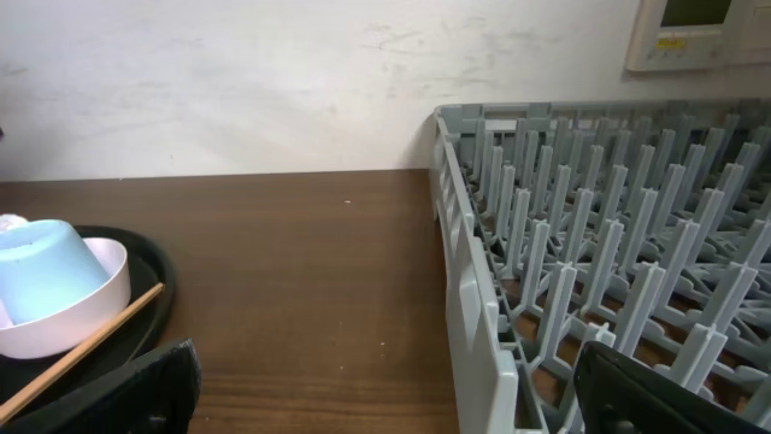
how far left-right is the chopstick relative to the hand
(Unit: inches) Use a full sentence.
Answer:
Measured left/right from the fingertips, the chopstick sits 9.7 inches left.
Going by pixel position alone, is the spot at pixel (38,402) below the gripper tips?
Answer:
Yes.
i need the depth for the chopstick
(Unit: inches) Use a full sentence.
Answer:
The chopstick sits 10.9 inches from the camera.
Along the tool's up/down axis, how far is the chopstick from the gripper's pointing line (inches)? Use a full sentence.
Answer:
On the wrist cam picture, the chopstick is away from where the fingers aim, vertically, by 6.1 inches down.
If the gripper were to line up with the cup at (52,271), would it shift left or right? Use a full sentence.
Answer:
With the gripper as reference, the cup at (52,271) sits to the left.
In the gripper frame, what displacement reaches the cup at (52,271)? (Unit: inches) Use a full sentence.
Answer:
Measured from the fingertips in the tool frame, the cup at (52,271) lies 10.3 inches left, 3.8 inches down and 7.3 inches forward.
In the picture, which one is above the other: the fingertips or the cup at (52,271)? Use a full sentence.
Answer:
In the picture, the cup at (52,271) is above the fingertips.
